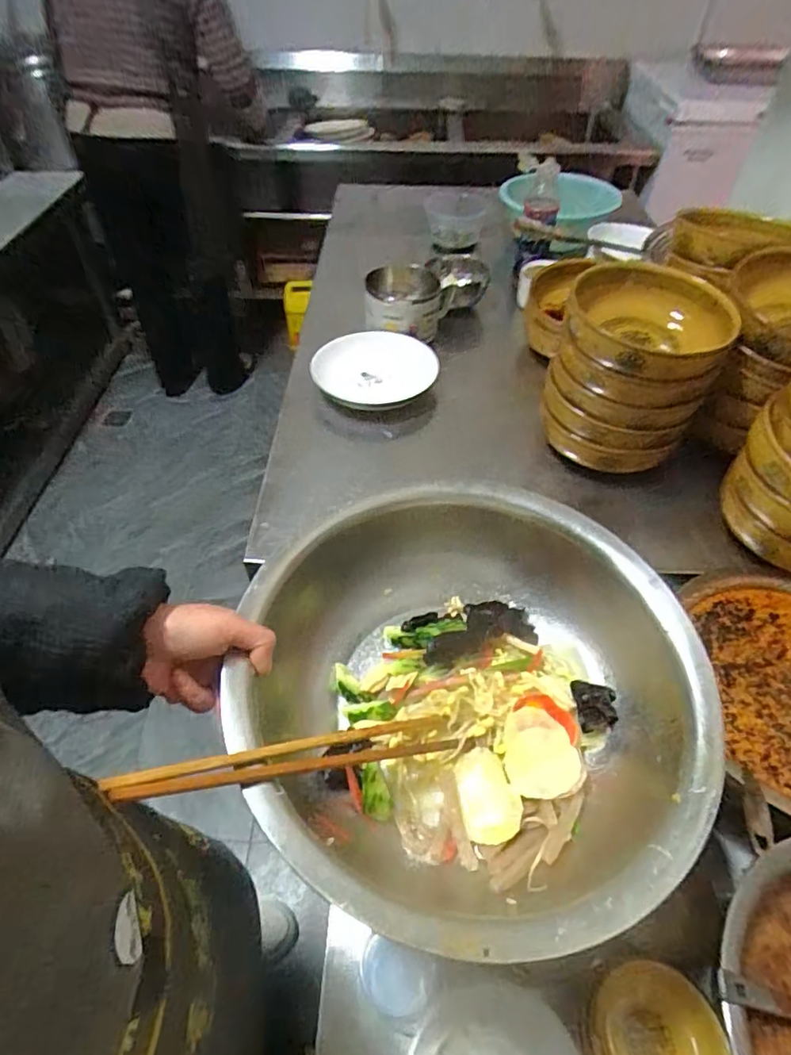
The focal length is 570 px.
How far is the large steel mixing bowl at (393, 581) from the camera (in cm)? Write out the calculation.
Edge pixels: (220, 725), (724, 725)
Physical size ≈ 40.5 cm
Size in the image = 724 − 220 = 504 px
Distance from the camera = focal length × physical size / size in the image = 570 × 40.5 / 504 = 45.8 cm
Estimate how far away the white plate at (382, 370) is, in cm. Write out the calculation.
Edge pixels: (309, 369), (440, 369)
Physical size ≈ 21.3 cm
Size in the image = 440 − 309 = 131 px
Distance from the camera = focal length × physical size / size in the image = 570 × 21.3 / 131 = 92.7 cm
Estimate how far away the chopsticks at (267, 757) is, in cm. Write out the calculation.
Edge pixels: (107, 799), (474, 735)
Physical size ≈ 25.0 cm
Size in the image = √((474 − 107)² + (799 − 735)²) = 373 px
Distance from the camera = focal length × physical size / size in the image = 570 × 25.0 / 373 = 38.2 cm
